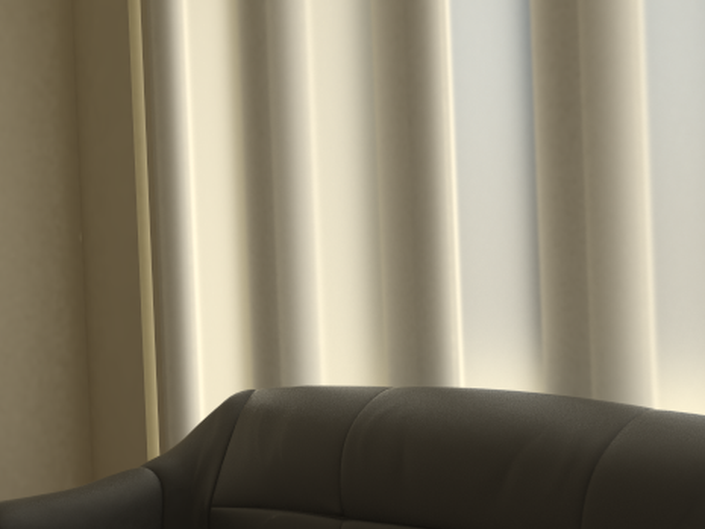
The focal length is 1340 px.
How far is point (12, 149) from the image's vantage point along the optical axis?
4.60 m

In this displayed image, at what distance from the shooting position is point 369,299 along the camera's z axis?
12.4ft

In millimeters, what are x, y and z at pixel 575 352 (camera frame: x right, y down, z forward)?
(525, 209, 3290)

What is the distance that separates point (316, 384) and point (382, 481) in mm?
799

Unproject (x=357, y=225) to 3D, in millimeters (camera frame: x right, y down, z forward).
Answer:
(11, -110, 3783)

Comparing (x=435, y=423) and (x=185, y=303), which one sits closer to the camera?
(x=435, y=423)

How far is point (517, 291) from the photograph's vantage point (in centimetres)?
340

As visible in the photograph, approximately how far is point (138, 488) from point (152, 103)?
1.41 meters

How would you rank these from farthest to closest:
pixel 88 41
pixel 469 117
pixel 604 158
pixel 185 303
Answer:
pixel 88 41
pixel 185 303
pixel 469 117
pixel 604 158

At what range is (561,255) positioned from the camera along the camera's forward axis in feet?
10.8

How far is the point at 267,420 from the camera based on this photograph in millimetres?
3551

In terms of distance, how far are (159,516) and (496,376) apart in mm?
986

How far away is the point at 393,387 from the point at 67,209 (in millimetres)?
1800

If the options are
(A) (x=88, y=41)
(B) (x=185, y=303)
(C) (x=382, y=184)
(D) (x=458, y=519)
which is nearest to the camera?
(D) (x=458, y=519)

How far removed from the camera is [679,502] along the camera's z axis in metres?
2.64

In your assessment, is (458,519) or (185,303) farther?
(185,303)

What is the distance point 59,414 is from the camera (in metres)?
4.73

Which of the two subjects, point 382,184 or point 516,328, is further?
point 382,184

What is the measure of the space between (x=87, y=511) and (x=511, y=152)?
1.43m

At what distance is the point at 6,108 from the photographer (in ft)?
15.0

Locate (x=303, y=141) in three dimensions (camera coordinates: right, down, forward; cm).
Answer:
(-14, -36, 392)

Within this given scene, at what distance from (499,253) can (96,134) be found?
185 cm

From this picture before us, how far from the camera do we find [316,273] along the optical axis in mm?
3910
